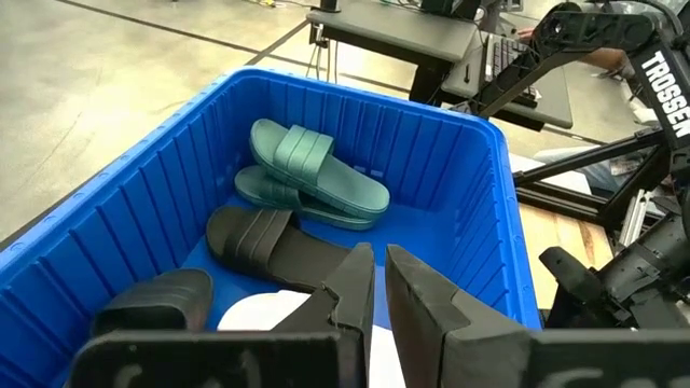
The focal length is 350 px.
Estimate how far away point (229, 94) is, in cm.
52.4
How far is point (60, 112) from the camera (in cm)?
197.5
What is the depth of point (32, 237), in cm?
29.4
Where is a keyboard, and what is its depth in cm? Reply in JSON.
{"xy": [504, 49], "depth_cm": 109.1}
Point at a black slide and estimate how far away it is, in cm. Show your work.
Position in the image: (260, 246)
Edge pixels: (265, 278), (286, 210)
Size in pixels = sqrt((286 - 265)**2 + (278 - 210)**2) = 71 px
True size ~ 10.3 cm
Depth = focal length * true size / size in pixels = 350 * 10.3 / 71 = 50.8 cm
